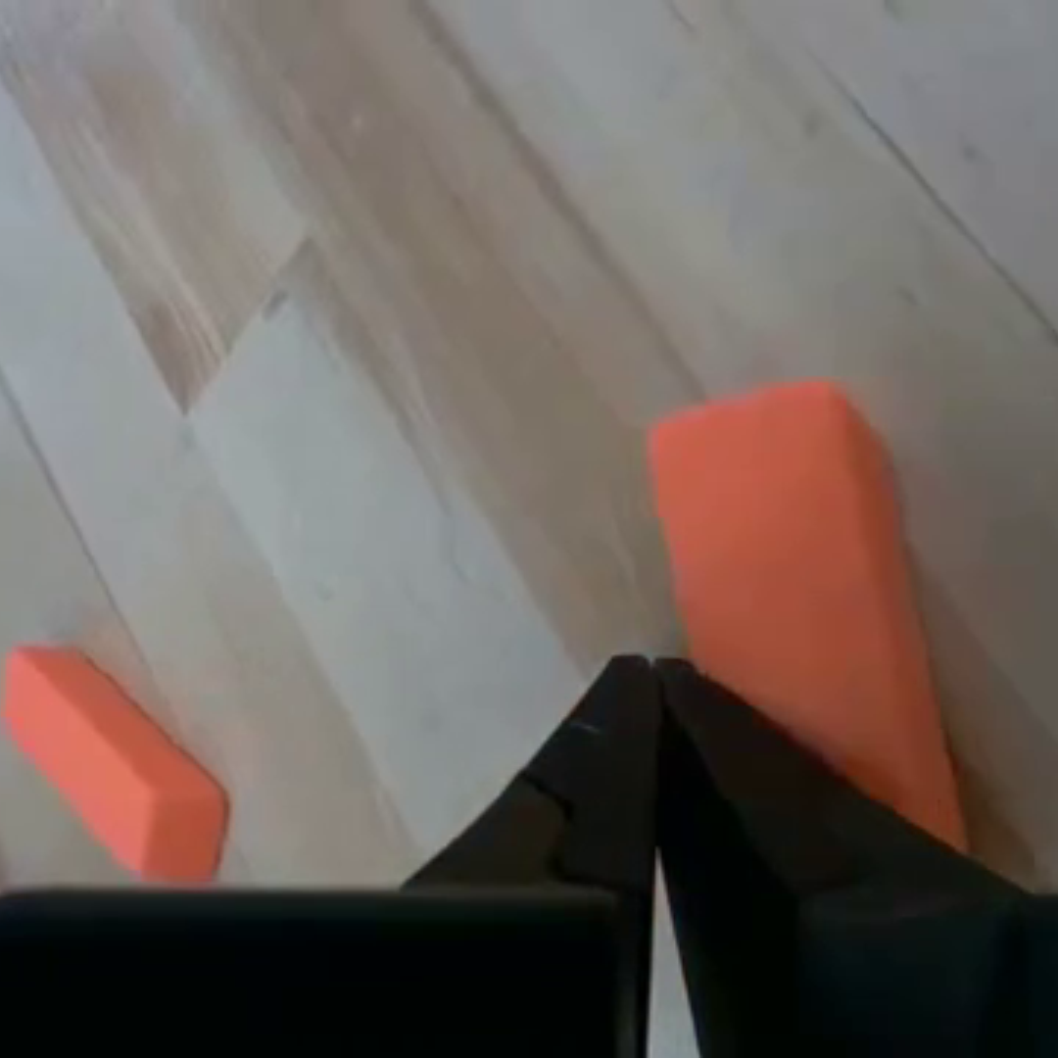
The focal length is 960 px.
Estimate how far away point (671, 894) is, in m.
0.094
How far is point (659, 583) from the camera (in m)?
0.116
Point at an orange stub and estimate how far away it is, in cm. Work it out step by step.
Pixel: (777, 489)
Edge pixels: (690, 654), (912, 608)
Apparent span = √((912 − 690)² + (654 − 608)²) = 227 px
Physical span ≈ 2.3 cm
Distance = focal length × physical span ÷ apparent span = 960 × 2.3 ÷ 227 = 9.7 cm
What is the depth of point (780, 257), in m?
0.102
